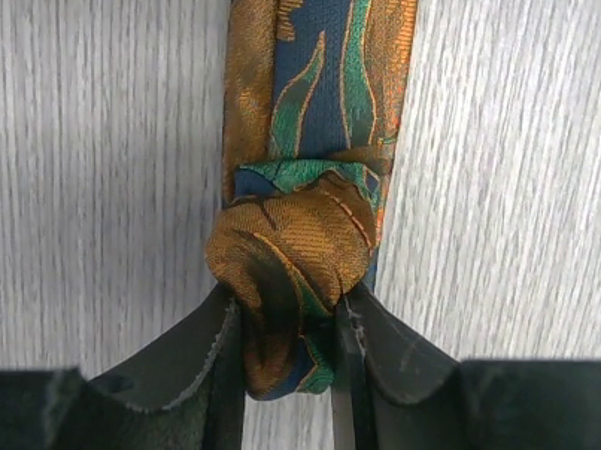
From the camera's point of view, is the flat strip @ column 327, row 20 more than 0.25 metres away? Return a boolean.
false

The small roll @ column 291, row 265 to the flat strip @ column 327, row 20, how far?
0.05 metres

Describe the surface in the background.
It is a light grey surface with a streaky, wood-grain look.

Work out how far the small roll @ column 291, row 265 is from the camera's viewpoint.
0.12 metres

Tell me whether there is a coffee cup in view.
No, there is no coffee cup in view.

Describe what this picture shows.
Two dark gripper fingers are at a bunched or rolled end of a patterned strip of brown, green and navy fabric, which may be a necktie, over a grey wood-grain surface.

